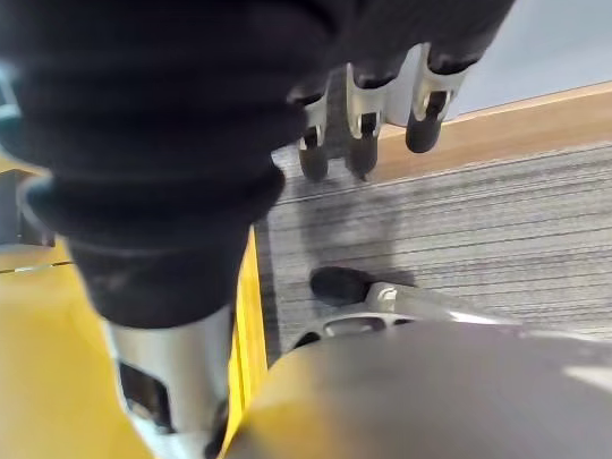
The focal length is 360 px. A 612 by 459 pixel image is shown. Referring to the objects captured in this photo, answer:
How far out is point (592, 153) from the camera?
1.879ft

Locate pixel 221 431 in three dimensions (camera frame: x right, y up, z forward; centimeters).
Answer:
(-2.2, -5.2, 8.8)

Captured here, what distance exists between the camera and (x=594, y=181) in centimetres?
57.0

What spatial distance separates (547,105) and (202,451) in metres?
0.445

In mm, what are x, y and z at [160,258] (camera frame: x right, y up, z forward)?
(-25, -5, 59)

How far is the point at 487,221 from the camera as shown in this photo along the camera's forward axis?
58.4cm

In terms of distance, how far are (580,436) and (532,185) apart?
569mm

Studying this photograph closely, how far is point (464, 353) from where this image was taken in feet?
0.383

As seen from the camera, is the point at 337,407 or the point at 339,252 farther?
the point at 339,252

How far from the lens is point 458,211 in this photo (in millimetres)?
591

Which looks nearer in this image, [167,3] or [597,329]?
[167,3]

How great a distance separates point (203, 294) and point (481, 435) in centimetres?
7.4

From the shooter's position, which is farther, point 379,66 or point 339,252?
point 339,252

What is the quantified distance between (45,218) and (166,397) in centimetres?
4.3

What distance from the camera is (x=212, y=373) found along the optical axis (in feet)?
0.248

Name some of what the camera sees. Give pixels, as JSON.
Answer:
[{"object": "grey striped floor", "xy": [513, 232]}]

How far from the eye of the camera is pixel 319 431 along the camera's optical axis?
9.6cm

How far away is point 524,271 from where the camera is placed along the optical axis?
22.57 inches
